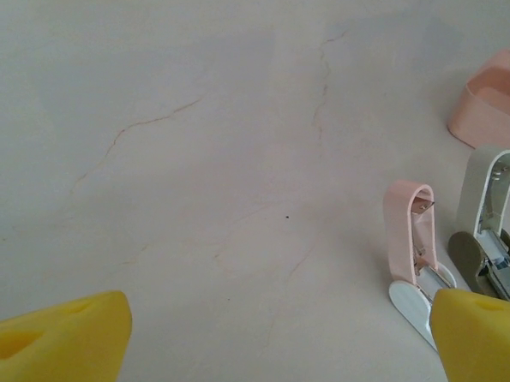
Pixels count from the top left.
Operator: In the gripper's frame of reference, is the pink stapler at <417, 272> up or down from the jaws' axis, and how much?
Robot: 54 millimeters down
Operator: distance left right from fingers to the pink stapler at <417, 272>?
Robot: 77 millimeters right
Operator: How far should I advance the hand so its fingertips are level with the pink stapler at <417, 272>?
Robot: 77 millimeters
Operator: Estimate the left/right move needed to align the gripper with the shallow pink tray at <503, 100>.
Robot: 238 millimeters right
